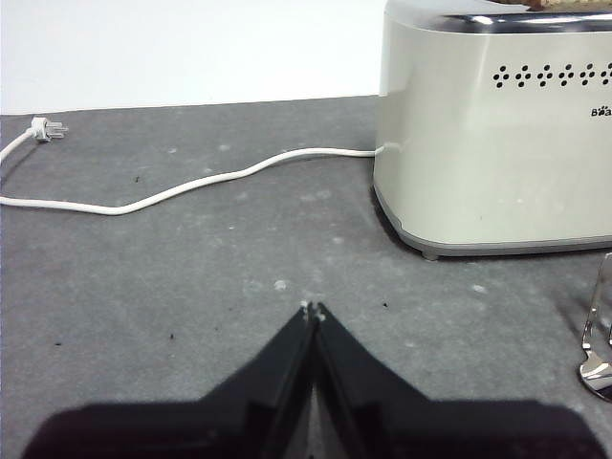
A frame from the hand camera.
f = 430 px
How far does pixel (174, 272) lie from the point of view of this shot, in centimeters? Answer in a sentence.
In this image, the depth of pixel (174, 272) is roughly 34.6 cm.
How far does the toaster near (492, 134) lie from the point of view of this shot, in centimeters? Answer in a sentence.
In this image, the depth of the toaster near (492, 134) is roughly 28.1 cm.
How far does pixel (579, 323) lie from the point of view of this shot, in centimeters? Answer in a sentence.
In this image, the depth of pixel (579, 323) is roughly 29.0 cm.
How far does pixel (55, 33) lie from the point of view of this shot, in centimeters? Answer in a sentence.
In this image, the depth of pixel (55, 33) is roughly 67.0 cm.
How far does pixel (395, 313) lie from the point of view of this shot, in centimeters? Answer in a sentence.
In this image, the depth of pixel (395, 313) is roughly 30.1 cm.
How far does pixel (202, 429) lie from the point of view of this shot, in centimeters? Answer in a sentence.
In this image, the depth of pixel (202, 429) is roughly 5.3 cm.
